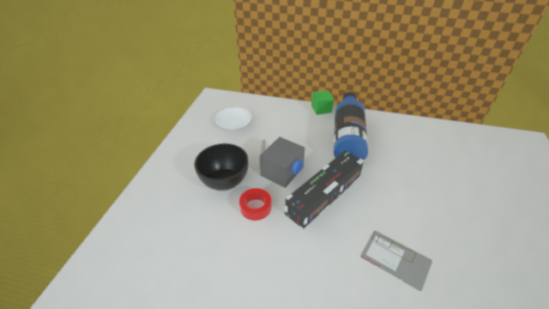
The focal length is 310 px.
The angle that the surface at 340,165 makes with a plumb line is 90°.
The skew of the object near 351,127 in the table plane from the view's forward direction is 10°.
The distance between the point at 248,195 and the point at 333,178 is 139 mm.
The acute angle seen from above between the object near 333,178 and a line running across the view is 45°.
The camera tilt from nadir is 47°.
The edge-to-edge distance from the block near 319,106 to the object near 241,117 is 143 mm.
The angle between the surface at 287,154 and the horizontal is 0°.
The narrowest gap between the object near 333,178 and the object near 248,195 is 23 mm.
